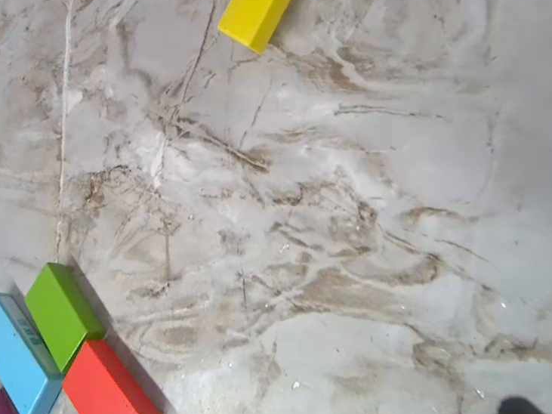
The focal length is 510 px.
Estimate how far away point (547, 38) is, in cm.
22.0
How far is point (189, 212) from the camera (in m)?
0.30
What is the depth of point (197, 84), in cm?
32.3
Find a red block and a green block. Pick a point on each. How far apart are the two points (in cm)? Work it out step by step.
Red block: at (115, 409), depth ≈ 26.7 cm
Green block: at (65, 317), depth ≈ 30.7 cm
Gap in the image plane ≈ 5.2 cm
Depth gap = 30.7 - 26.7 = 4.0 cm
Straight-line distance = √(gap in the image plane² + depth gap²) = √(5.2² + 4.0²) = 6.6 cm
